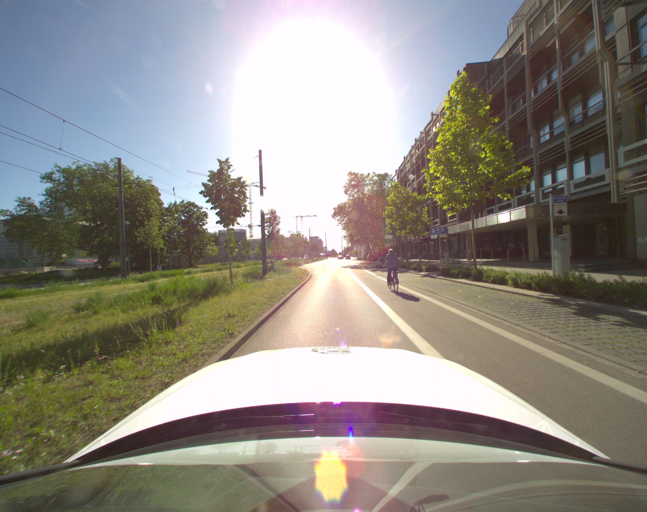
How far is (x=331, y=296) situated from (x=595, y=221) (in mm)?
19095

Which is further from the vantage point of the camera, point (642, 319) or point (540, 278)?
point (540, 278)

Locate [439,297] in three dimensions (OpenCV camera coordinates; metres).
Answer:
(3.86, 1.46, 8.35)

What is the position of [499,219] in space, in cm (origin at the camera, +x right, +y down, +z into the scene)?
(1150, -230, 1624)

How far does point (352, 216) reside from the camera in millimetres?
43349

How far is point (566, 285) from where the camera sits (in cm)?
705

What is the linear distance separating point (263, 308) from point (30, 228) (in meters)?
62.8

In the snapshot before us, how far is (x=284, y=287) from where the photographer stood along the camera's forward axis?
10852 millimetres

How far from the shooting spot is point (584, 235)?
17401 mm

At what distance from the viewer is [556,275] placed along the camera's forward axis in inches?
286

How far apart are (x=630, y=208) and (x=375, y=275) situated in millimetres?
13428

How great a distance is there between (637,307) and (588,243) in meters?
16.9

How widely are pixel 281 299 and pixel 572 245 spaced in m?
21.7

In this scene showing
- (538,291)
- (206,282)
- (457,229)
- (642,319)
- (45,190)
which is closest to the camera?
(642,319)

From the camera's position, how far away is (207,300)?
8259 millimetres

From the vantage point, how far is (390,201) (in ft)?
75.6

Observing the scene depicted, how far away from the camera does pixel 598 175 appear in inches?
604

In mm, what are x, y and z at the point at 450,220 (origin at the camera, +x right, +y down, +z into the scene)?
(14239, -3885, 28095)

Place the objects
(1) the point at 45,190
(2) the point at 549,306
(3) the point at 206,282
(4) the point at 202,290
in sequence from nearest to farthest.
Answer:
(2) the point at 549,306, (4) the point at 202,290, (3) the point at 206,282, (1) the point at 45,190

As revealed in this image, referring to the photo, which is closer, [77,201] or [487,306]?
[487,306]

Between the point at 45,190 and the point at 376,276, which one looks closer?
the point at 376,276

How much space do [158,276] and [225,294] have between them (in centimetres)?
1424

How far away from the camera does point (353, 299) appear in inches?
328
